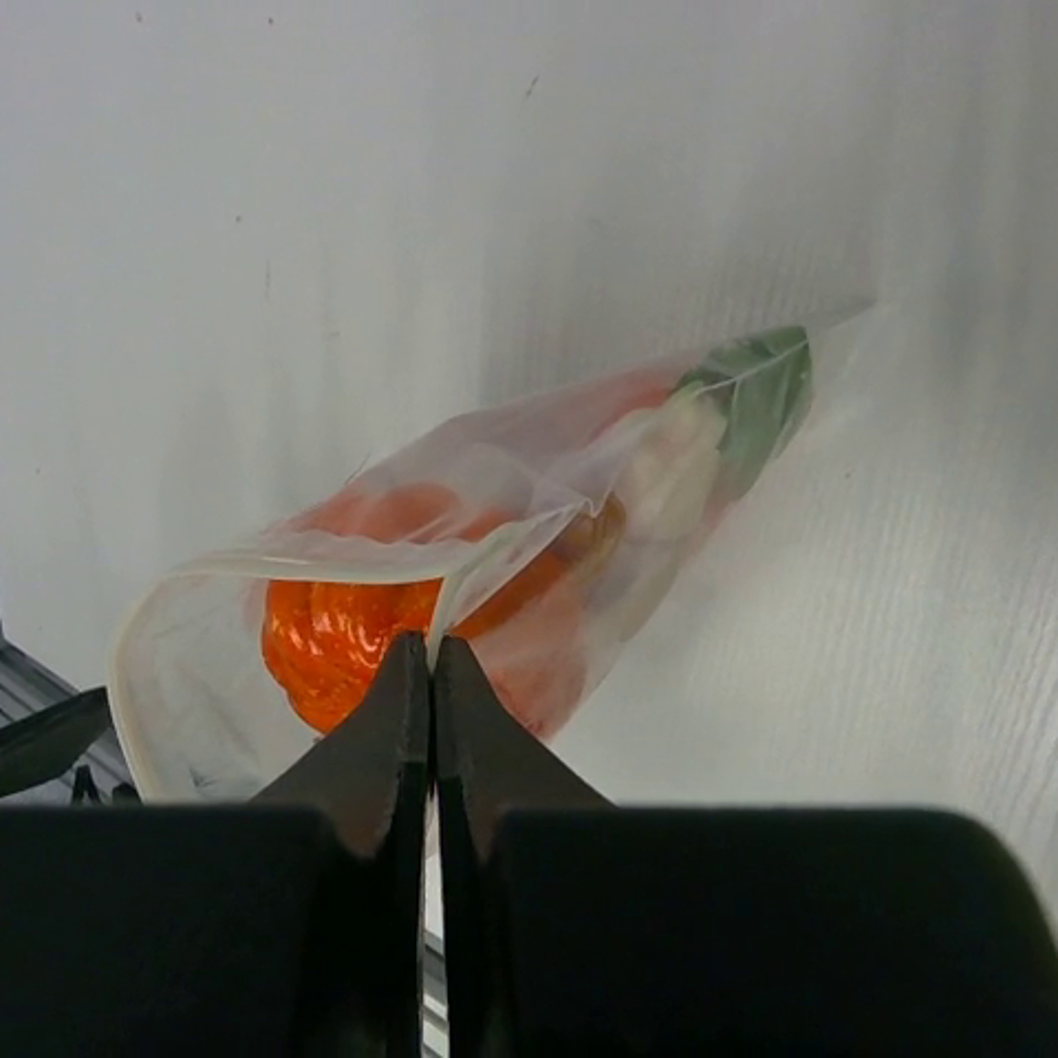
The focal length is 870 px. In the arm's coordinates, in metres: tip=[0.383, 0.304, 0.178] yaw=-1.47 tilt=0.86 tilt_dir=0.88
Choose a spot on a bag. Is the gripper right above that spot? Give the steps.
Bag: at (534, 527)
Going straight down, the gripper lands at: (773, 476)
Offset right in the image ≈ -0.005 m
Offset up in the image ≈ 0.014 m (measured parallel to the ground, though from here the point appears below the landing spot)
Image right, in the arm's axes = (cos(yaw), sin(yaw)) = (cos(-1.47), sin(-1.47)) = (0.101, -0.995)
Image up, in the arm's axes = (-sin(yaw), cos(yaw)) = (0.995, 0.101)
Move = offset right × image right + offset up × image up = -0.005 × (0.101, -0.995) + 0.014 × (0.995, 0.101) = (0.013, 0.006) m
Goal = tip + move = (0.383, 0.304) + (0.013, 0.006) = (0.396, 0.310) m
Distance to move = √(0.013² + 0.006²) = 0.014 m
Lined up (within 0.02 m)? 0.014 < 0.02, so yes
